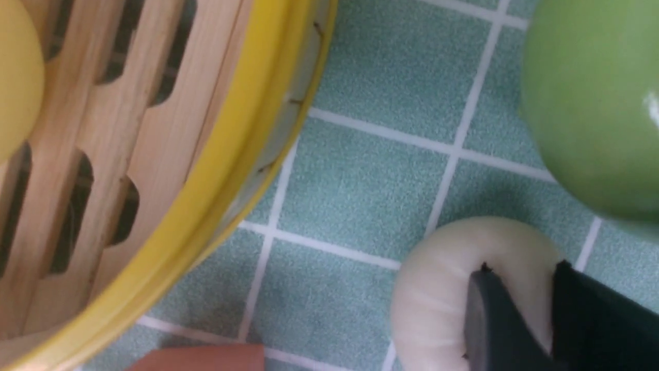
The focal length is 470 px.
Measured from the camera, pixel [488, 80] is 13.2 cm away.
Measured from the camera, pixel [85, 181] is 14.1 cm away.
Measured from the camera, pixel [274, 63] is 8.7 cm away.
